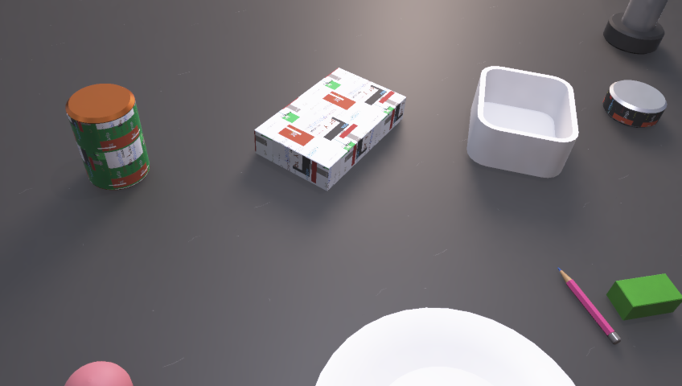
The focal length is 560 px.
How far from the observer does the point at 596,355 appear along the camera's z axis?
571mm

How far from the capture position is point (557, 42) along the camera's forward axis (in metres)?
1.03

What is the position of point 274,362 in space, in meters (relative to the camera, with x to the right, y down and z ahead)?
(-0.064, 0.163, 0.541)

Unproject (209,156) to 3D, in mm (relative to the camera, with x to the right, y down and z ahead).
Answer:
(-174, -48, 743)

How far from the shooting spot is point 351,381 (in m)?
0.52

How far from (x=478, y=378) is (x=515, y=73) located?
47.5 centimetres

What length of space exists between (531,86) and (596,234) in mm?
258

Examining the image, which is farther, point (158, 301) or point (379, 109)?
point (379, 109)

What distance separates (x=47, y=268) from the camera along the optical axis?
0.60m

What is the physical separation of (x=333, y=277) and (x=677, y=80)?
0.74 m

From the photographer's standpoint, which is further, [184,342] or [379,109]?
[379,109]

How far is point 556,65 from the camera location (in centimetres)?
97.1

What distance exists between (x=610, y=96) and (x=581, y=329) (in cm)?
42.7

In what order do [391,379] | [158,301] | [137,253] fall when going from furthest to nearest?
[137,253] → [158,301] → [391,379]

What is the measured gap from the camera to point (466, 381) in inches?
21.12

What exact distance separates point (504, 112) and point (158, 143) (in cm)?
50.6

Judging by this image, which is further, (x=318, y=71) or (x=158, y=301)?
(x=318, y=71)

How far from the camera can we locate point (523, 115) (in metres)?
0.85

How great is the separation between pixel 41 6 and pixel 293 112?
563 millimetres

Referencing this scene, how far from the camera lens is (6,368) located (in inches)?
20.38

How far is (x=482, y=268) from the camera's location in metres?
0.64

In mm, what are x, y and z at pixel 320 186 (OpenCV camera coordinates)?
(-26, -9, 713)

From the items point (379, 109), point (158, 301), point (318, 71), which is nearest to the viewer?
point (158, 301)
